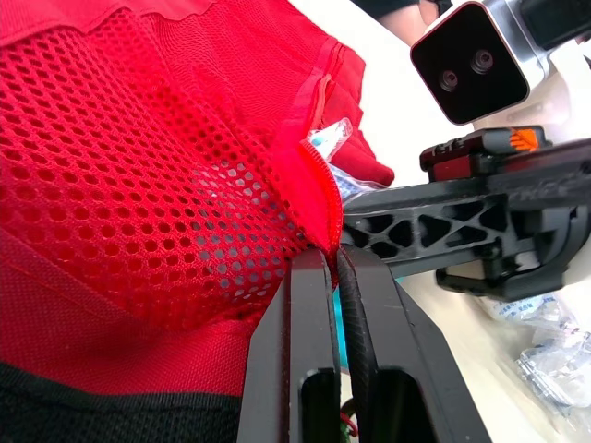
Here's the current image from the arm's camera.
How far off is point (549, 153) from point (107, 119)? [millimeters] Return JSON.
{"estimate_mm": 135}
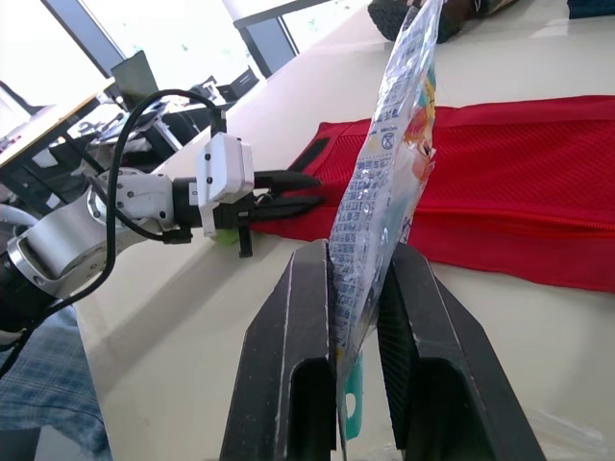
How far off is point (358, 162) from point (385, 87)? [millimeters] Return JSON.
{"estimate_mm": 21}
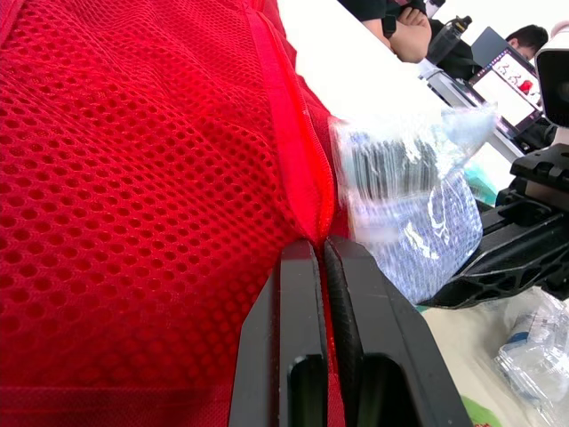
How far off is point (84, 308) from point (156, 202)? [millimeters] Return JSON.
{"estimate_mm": 34}
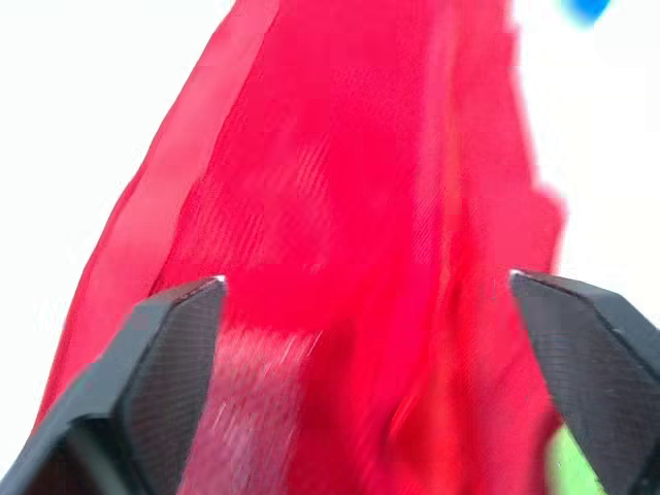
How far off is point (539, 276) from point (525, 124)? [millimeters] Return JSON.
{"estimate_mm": 154}
